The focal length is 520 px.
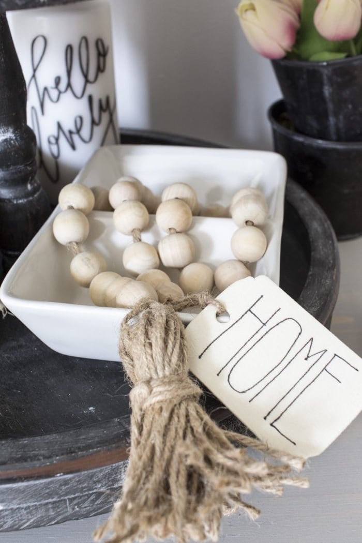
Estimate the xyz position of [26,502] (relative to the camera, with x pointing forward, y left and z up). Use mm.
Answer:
(268, 79, -118)

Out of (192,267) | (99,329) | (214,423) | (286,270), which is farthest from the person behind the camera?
(286,270)

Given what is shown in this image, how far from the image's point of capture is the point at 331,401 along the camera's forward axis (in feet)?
0.90

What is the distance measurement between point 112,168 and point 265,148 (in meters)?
0.32

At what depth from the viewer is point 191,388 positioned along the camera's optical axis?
0.26m

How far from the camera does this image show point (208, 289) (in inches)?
14.2

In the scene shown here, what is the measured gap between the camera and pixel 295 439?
0.86 ft

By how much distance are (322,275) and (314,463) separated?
0.43 feet

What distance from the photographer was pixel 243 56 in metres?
0.65

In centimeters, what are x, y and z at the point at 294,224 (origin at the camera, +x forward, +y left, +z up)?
(48, -10, 4)

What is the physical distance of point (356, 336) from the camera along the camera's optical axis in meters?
0.44

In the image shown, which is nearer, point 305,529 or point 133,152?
point 305,529

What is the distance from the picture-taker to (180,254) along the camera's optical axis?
37 cm

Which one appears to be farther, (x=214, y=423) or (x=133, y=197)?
(x=133, y=197)

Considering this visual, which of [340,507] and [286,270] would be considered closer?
[340,507]

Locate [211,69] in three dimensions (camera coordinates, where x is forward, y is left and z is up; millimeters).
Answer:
(663, -39, 256)

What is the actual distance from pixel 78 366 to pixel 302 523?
0.17 meters

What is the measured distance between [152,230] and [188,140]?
232 mm

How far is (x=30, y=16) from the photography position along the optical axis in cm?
43

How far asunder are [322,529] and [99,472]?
142 mm

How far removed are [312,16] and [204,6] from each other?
19 centimetres

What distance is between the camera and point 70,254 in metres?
0.38

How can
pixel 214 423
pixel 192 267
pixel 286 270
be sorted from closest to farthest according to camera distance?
1. pixel 214 423
2. pixel 192 267
3. pixel 286 270
